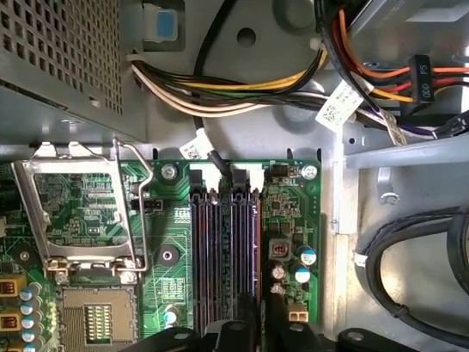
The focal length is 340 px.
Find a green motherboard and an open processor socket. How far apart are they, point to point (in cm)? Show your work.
Green motherboard: at (166, 284), depth ≈ 17.9 cm
Open processor socket: at (96, 314), depth ≈ 17.9 cm
Offset in the image plane ≈ 4.0 cm
Depth offset = 17.9 - 17.9 = 0.0 cm
Total distance = sqrt(offset in the image plane^2 + depth offset^2) = sqrt(4.0^2 + 0.0^2) = 4.0 cm
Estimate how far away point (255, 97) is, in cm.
17.0
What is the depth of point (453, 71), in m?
0.156
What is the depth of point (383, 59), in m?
0.156
